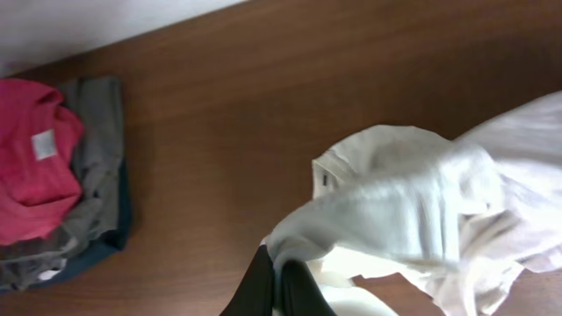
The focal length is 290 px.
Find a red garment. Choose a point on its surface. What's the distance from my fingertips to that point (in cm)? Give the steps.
Where the fingertips would meet: pixel (279, 259), depth ≈ 9.5 cm
Red garment: pixel (41, 128), depth ≈ 37.3 cm
Forward = object depth - fingertip depth = 37.3 - 9.5 = 27.8 cm
Right of the fingertips ≈ -31.7 cm
Down from the fingertips ≈ -7.4 cm
Straight-line distance = sqrt(forward^2 + right^2 + down^2) = sqrt(27.8^2 + (-31.7)^2 + (-7.4)^2) = 42.8 cm
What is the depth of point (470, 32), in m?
0.362
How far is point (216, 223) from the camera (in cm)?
41.2
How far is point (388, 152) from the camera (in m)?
0.352
